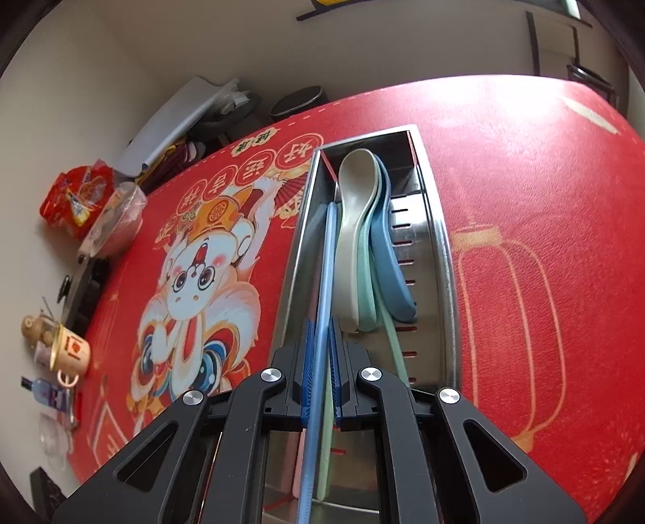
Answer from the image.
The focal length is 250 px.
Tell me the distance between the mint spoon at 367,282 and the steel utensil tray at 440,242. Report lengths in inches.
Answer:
Looks like 2.0 in.
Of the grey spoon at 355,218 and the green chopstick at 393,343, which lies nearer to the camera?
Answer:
The green chopstick is closer.
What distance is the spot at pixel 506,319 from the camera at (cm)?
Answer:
Its depth is about 11.7 cm.
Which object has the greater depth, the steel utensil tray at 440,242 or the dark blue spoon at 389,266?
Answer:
Probably the dark blue spoon.
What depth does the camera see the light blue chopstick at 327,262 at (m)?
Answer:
It's roughly 0.159 m from the lens.
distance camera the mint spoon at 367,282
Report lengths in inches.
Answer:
Around 5.8 in.
